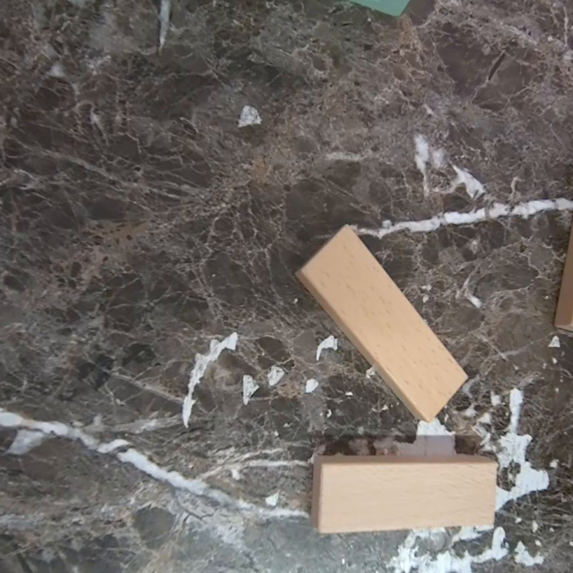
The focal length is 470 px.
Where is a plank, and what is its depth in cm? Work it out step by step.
Location: (342, 275)
Edges: (320, 248), (447, 401)
Size in the image = sqrt((447 - 320)^2 + (401 - 248)^2) = 199 px
True size: about 8.9 cm
Depth = focal length * true size / size in the image = 470 * 8.9 / 199 = 21.0 cm
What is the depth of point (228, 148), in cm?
20.6
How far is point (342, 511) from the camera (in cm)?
20.8
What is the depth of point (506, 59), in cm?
24.5
